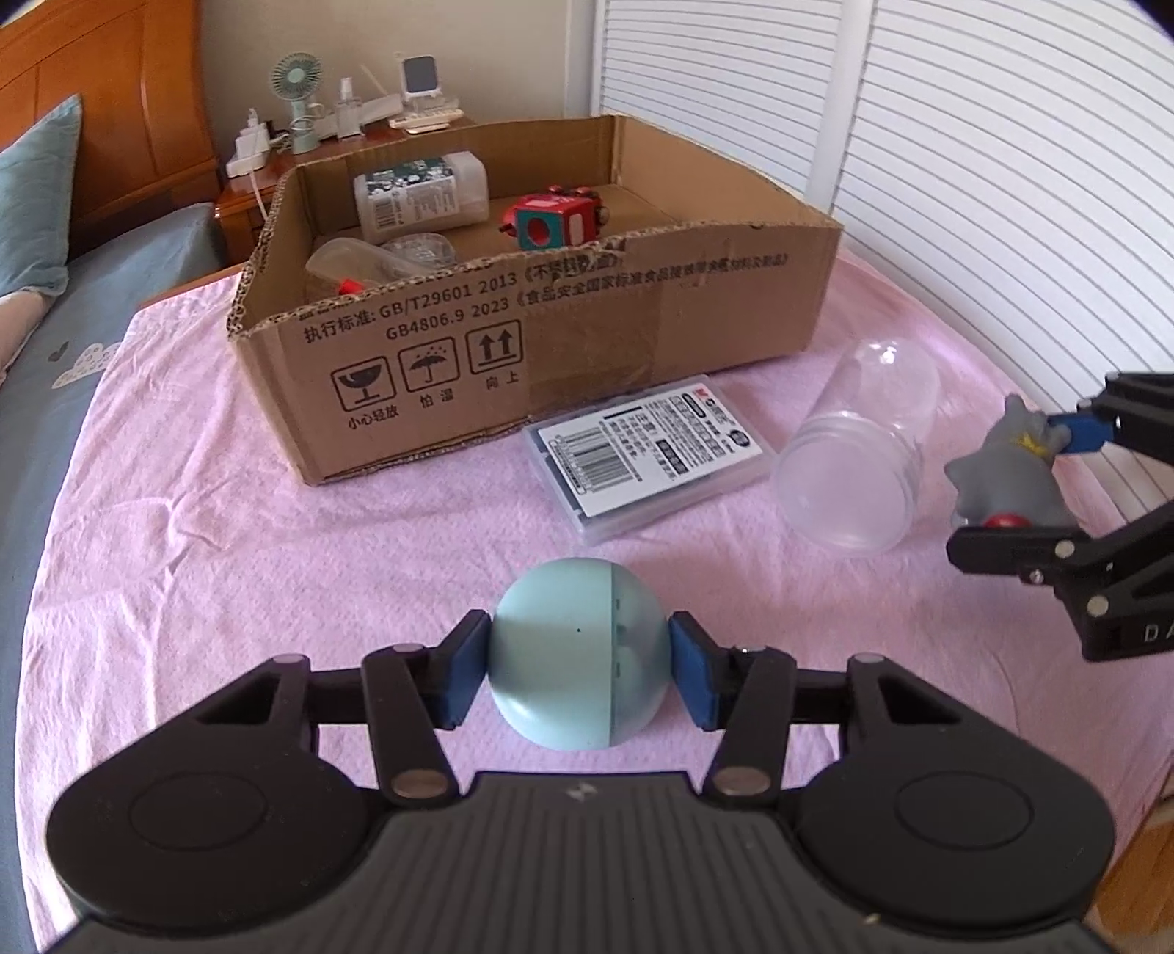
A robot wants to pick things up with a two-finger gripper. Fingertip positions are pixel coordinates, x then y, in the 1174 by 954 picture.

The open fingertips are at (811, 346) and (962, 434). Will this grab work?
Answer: No

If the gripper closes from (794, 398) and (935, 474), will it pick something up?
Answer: Yes

